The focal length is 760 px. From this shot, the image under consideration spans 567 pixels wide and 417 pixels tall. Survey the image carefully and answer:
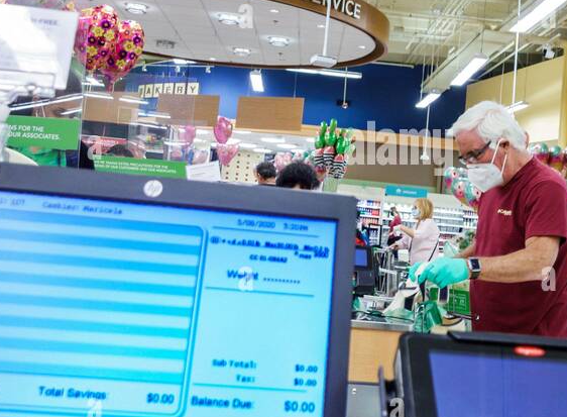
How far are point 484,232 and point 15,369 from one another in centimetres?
276

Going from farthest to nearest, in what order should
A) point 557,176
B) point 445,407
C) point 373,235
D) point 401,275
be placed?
1. point 373,235
2. point 401,275
3. point 557,176
4. point 445,407

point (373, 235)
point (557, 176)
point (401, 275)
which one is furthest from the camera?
point (373, 235)

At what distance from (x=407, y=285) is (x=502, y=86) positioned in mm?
16331

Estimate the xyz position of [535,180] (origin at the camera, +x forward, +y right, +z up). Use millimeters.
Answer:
(2958, 1011, 113)

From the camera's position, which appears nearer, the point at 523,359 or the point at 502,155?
the point at 523,359

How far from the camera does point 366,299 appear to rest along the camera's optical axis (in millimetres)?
4182

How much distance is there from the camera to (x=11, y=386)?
2.51 feet

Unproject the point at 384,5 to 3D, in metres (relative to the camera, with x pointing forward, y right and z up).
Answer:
(16.72, 2.26, 4.50)

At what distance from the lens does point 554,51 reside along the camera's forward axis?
1712 cm

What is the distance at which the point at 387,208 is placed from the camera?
14.1 meters

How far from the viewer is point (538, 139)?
17313mm

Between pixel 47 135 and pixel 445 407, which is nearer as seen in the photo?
pixel 445 407

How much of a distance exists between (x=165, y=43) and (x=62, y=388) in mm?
13236

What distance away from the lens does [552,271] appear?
112 inches

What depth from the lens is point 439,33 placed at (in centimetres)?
1760

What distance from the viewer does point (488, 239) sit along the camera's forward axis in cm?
321

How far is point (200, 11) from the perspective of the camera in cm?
1104

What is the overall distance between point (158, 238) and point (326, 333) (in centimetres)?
20

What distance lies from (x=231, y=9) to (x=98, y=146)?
8.21 m

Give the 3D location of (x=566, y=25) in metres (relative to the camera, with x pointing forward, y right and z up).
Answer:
(15.86, 6.15, 3.98)

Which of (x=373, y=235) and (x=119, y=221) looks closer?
(x=119, y=221)

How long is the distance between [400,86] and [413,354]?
22299mm
